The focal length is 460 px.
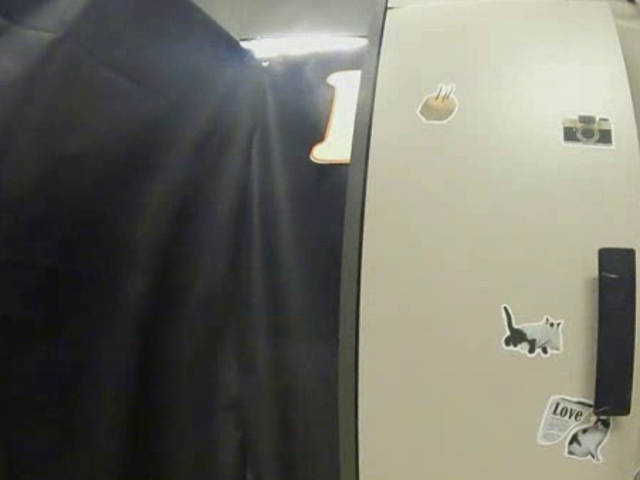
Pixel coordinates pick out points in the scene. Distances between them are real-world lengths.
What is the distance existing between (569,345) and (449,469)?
15.4cm

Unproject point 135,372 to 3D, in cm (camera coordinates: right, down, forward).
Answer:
(-34.6, 24.7, 74.1)

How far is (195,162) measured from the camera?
968 millimetres

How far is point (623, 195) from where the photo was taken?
1.004ft

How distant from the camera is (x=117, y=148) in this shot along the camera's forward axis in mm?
742

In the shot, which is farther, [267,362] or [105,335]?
[267,362]

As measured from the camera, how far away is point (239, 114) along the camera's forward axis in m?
1.127

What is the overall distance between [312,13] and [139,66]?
64.8cm

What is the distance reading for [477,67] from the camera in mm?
397

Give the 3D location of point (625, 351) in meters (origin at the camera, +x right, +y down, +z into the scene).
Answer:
(0.213, 0.085, 0.257)

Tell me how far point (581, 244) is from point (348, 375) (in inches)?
9.16

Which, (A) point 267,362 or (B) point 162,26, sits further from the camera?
(A) point 267,362

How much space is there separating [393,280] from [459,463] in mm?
184

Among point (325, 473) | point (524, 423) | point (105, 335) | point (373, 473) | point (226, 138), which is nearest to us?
point (524, 423)

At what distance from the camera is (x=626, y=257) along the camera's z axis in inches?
10.86

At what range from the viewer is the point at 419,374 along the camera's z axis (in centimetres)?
34.7

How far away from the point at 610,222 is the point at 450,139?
0.162 metres

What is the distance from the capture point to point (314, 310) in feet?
3.352

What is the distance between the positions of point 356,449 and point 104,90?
74.2 cm

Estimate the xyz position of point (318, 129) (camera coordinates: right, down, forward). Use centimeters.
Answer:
(-1.6, -31.7, 113.2)

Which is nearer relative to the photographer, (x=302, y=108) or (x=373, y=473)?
(x=373, y=473)

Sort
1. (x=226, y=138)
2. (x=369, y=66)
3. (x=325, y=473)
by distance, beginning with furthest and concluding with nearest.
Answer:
(x=226, y=138) → (x=325, y=473) → (x=369, y=66)

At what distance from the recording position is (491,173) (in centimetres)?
36.2
